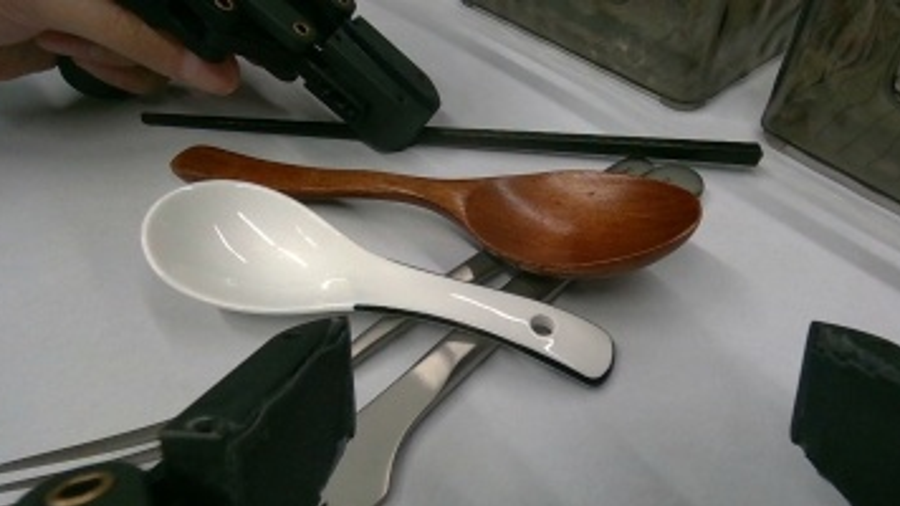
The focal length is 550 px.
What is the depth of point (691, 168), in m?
0.193
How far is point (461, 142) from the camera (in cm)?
20.6
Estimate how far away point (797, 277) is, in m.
0.162
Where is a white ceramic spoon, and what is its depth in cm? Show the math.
Location: (261, 254)
Edges: (145, 215), (608, 369)
Apparent size = √((608 − 145)² + (369 − 215)²) = 488 px
Real size ≈ 13.5 cm
Depth = focal length × real size ÷ apparent size = 550 × 13.5 ÷ 488 = 15.2 cm
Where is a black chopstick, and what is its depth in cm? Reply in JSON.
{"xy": [577, 142], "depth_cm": 19.5}
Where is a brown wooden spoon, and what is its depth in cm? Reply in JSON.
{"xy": [552, 213], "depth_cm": 15.3}
